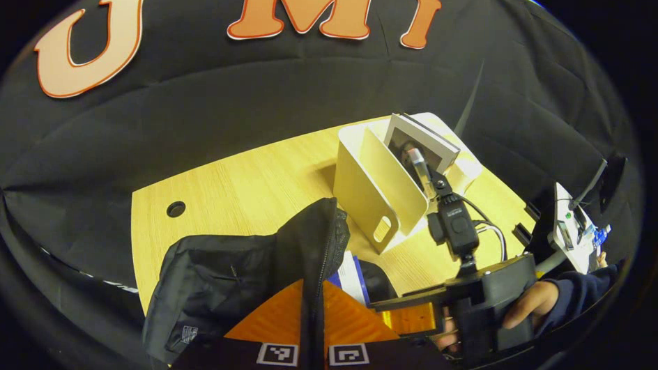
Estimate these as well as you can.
The distance from the camera to the light wood-grain table seen at <251, 185> comes out to 54.0 cm.
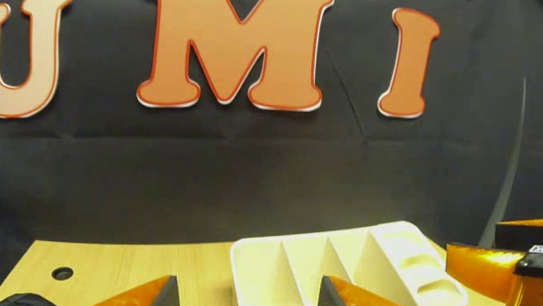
The distance from the camera to the white bookshelf seen at <390, 262> comes out to 40.7 cm.
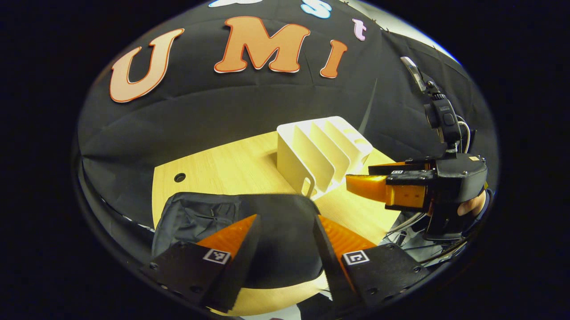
The distance from the camera to the black schoolbag seen at <213, 215> comes out to 30.7 cm.
